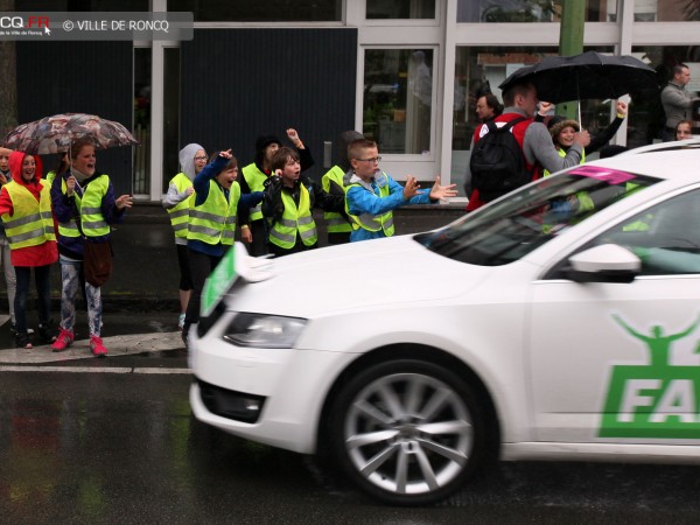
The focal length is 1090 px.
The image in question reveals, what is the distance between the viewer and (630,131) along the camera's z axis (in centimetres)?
1507

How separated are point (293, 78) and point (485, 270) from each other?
10597mm

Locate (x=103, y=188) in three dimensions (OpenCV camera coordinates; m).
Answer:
(-1.84, -0.55, 8.08)

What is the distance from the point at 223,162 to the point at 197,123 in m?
7.51

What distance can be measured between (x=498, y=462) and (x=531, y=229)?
1.22 metres

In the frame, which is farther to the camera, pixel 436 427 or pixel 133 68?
pixel 133 68

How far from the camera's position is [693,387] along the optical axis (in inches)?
185

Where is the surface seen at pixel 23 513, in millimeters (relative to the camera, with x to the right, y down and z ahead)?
(-1421, 1096, 4716)

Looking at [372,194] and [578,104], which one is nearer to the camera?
[372,194]

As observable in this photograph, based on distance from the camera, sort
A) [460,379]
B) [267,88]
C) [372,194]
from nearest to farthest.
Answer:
[460,379]
[372,194]
[267,88]

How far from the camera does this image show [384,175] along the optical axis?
7870mm

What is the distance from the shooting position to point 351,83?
49.4 ft

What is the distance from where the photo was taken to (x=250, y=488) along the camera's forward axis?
5.10 meters

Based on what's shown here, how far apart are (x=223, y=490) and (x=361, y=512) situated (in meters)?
0.69

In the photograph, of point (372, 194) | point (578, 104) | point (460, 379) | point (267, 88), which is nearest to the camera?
point (460, 379)

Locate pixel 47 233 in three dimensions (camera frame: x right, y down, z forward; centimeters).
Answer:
(-237, -22, 847)

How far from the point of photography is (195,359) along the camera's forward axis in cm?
516

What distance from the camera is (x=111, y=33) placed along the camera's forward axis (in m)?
15.2

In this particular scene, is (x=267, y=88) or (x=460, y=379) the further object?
(x=267, y=88)

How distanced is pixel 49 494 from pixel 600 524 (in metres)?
2.48

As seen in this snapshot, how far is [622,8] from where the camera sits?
14.7 m

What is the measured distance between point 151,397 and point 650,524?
11.1 ft

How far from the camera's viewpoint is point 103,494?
5.00 meters
